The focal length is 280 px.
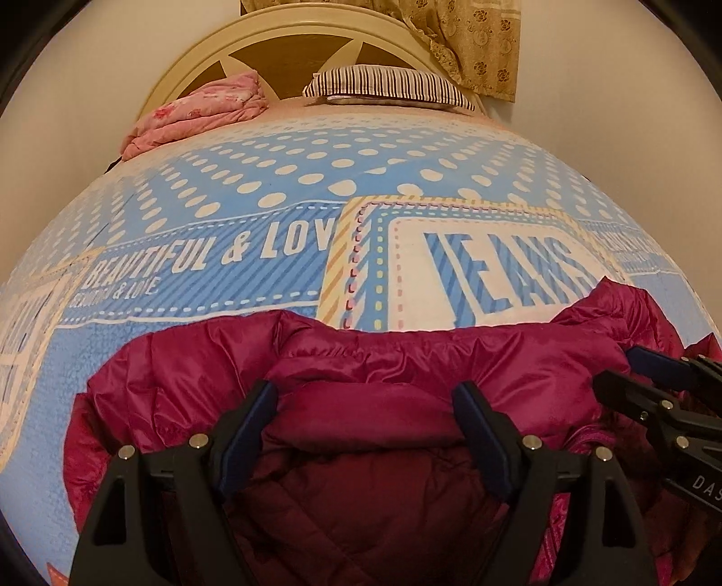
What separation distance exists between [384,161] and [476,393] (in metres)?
0.351

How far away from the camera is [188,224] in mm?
242

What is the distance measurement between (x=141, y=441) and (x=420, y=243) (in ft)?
0.728

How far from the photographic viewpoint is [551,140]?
1.190 m

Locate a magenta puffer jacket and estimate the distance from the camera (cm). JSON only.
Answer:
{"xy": [519, 361], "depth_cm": 10.8}

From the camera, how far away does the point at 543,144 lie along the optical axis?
4.002 feet

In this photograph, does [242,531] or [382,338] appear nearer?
[242,531]

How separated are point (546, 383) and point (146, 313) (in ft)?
0.812

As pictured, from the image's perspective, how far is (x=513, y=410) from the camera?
9.8 centimetres

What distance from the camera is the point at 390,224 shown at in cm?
23.1

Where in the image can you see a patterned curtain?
(474, 45)

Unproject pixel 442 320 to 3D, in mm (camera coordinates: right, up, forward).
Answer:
(47, -3, 163)

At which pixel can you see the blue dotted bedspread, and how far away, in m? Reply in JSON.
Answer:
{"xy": [225, 203], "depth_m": 0.267}

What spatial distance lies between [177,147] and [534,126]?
1767mm

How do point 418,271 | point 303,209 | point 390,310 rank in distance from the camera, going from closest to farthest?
point 390,310, point 418,271, point 303,209

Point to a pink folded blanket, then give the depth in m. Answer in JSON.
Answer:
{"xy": [198, 113], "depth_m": 0.634}

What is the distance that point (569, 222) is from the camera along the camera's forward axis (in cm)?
27.4

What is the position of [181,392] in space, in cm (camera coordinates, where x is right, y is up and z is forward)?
(-7.8, -3.3, 9.9)

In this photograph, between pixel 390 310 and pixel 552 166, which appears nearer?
pixel 390 310

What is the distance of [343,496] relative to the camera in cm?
8.2

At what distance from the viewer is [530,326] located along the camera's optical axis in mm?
120

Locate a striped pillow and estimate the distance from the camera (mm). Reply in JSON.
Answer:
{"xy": [388, 86], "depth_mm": 773}

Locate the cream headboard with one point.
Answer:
[288, 50]
